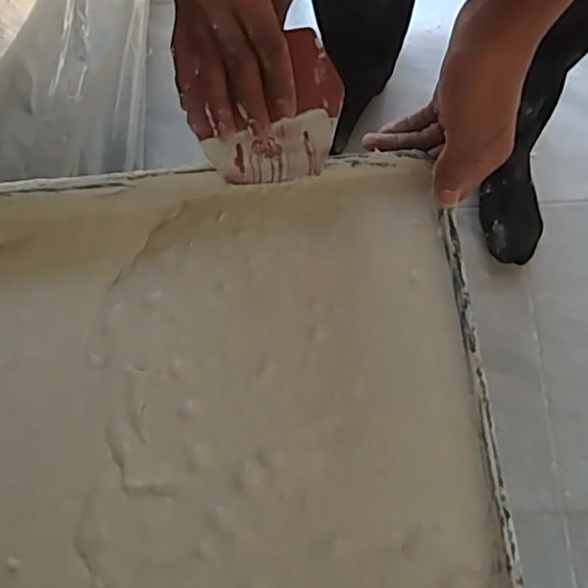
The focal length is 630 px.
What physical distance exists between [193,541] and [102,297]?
0.158 m

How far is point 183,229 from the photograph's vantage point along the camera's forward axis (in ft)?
1.419

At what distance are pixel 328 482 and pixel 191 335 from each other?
12.0 centimetres

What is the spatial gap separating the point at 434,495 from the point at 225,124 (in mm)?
251

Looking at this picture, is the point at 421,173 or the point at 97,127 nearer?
the point at 421,173

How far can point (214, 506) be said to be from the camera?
39.7cm

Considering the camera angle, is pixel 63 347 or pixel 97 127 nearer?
pixel 63 347

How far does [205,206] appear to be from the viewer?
43.1cm

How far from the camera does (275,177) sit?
40.2cm

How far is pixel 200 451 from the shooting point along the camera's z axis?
1.325 ft

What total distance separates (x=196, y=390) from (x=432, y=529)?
0.157m

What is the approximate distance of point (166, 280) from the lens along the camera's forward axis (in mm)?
426

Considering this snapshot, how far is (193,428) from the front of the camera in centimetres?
40.6

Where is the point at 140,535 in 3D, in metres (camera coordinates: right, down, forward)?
(-0.087, 0.132, 0.400)

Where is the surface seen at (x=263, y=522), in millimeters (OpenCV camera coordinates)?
(-17, 123, 391)

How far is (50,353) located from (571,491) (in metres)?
0.682

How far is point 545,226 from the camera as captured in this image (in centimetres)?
86.8

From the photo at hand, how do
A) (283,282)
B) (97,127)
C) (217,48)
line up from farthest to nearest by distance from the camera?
(97,127), (283,282), (217,48)

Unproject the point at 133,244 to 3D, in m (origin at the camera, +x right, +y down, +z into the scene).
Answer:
(-0.110, -0.038, 0.439)

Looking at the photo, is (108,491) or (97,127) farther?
(97,127)

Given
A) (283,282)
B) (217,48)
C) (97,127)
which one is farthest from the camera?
(97,127)

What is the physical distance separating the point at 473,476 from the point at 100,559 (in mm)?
217

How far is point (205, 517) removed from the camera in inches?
15.63
